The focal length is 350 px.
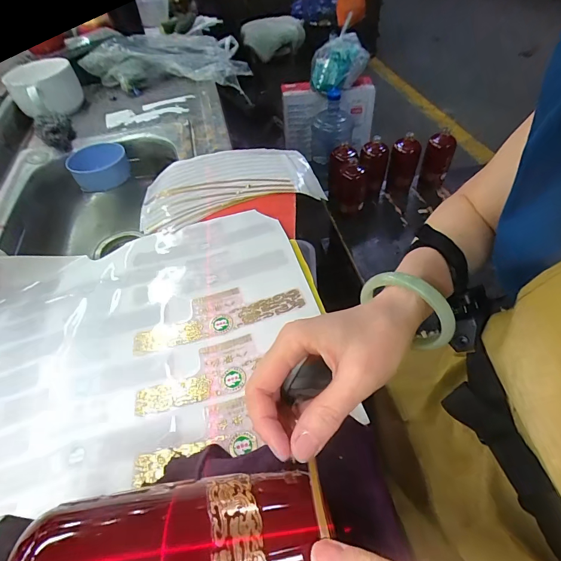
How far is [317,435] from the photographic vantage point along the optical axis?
0.209 m

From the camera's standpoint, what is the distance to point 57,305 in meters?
0.433

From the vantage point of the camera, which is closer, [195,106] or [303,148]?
[195,106]

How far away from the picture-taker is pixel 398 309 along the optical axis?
244 mm

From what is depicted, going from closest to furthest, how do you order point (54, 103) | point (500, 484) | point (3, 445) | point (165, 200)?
point (500, 484) < point (3, 445) < point (165, 200) < point (54, 103)

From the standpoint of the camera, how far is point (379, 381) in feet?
0.715

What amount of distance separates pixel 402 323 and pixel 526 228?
0.360 feet

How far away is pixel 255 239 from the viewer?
47.6cm

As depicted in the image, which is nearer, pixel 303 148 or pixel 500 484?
pixel 500 484

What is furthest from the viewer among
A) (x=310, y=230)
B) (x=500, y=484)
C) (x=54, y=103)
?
(x=310, y=230)

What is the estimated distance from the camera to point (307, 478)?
0.221 metres

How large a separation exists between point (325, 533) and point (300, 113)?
6.162 ft

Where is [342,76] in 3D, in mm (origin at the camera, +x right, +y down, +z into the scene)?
(305, -1004, 1745)

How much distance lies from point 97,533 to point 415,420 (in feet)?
1.077

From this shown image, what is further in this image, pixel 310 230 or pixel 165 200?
pixel 310 230

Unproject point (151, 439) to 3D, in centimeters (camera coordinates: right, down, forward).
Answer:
(-11.7, 14.4, 32.1)

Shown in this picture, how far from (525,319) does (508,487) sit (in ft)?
0.552

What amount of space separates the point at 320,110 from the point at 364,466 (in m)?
1.778

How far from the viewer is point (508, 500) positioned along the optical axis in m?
0.295

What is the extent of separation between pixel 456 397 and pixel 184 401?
257 millimetres

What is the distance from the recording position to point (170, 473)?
287mm

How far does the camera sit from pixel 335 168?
102.4 cm

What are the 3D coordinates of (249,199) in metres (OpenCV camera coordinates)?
(-0.048, -0.124, 0.540)
